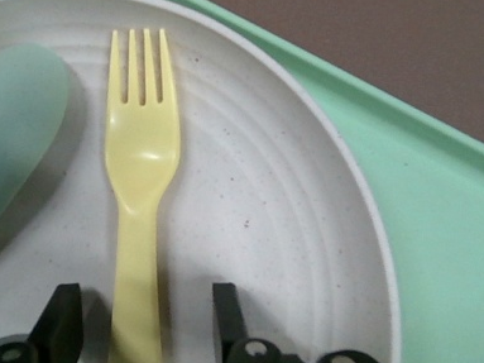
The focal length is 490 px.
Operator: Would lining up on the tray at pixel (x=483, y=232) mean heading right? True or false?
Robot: true
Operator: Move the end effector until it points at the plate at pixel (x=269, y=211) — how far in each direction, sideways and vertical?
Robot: right 39 millimetres, up 35 millimetres
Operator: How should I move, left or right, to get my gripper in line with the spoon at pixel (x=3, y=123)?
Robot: left
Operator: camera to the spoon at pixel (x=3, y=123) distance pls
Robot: approximately 141 millimetres
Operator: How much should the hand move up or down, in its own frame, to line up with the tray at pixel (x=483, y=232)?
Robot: up 26 millimetres
